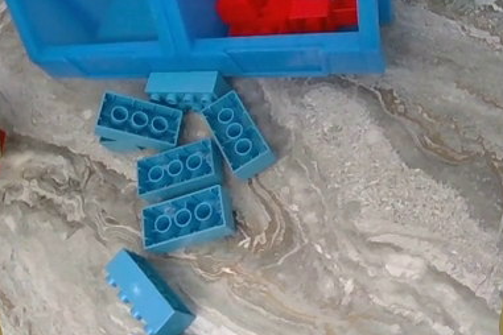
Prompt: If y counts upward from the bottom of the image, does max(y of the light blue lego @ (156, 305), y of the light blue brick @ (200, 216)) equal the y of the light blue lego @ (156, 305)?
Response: No

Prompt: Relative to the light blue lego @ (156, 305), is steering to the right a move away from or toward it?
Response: Away from

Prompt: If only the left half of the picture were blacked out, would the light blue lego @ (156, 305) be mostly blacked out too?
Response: Yes

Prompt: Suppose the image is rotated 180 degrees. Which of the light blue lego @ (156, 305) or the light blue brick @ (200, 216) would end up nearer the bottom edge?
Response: The light blue brick

